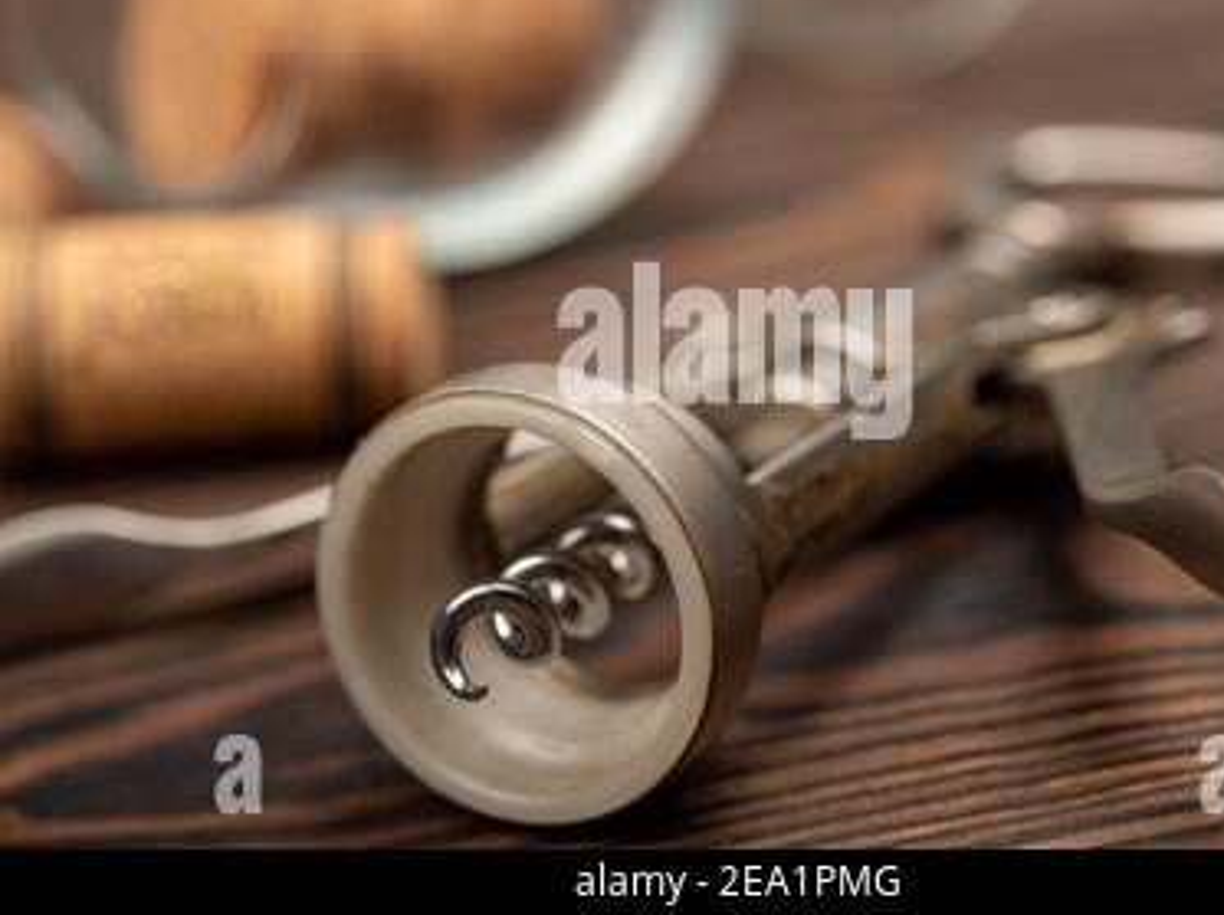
Q1. Width across the corkscrew helix at pixel column 549, row 595, please.
A1. 7 millimetres

Q2. Please tell me the depth of the second wine cork at pixel column 352, row 34 as seen from the camera.
1. 693 millimetres
2. 339 millimetres
3. 166 millimetres
A2. 2. 339 millimetres

Q3. The corkscrew bell cap at pixel column 441, row 552 width?
1. 33 millimetres
2. 16 millimetres
A3. 1. 33 millimetres

